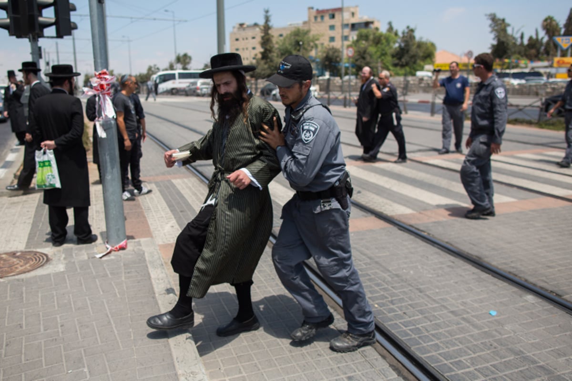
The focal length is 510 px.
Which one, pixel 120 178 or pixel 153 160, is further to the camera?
pixel 153 160

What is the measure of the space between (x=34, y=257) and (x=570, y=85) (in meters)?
9.91

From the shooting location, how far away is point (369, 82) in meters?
10.1

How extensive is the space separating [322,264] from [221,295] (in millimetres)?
1354

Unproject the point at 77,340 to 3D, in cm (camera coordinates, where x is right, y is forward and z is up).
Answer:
(-140, 343, -101)

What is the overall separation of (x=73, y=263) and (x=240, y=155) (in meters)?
2.52

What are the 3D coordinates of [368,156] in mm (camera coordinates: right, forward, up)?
(1702, 10445, 701)

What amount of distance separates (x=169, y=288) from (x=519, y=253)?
357 cm

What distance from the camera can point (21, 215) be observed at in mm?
6703

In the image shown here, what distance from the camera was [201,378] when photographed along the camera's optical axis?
301 centimetres

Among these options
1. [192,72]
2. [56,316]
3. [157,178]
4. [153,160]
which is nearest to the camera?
[56,316]

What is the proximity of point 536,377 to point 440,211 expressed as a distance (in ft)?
12.8

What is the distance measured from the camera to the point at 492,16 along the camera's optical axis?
54.1 metres

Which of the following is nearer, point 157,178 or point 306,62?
point 306,62

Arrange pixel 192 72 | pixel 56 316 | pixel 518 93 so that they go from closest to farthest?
pixel 56 316 < pixel 518 93 < pixel 192 72

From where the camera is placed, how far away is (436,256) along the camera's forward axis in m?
5.23

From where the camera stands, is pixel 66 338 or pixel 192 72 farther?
pixel 192 72

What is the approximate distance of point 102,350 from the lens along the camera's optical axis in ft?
10.8

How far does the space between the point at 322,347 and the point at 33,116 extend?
4219mm

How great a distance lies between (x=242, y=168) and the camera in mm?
3211

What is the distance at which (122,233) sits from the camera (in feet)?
17.2

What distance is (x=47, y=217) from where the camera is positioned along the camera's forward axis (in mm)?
6551

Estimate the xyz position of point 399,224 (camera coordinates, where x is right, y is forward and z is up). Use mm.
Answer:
(1399, 6246, -413)
